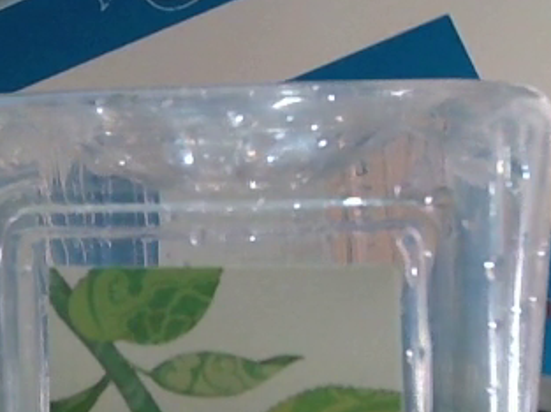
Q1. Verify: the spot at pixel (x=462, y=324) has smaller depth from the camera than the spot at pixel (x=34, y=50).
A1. yes

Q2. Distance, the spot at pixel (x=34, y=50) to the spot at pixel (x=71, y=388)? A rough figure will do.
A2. ~0.78 metres

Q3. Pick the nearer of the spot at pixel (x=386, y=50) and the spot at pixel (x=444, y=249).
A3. the spot at pixel (x=444, y=249)

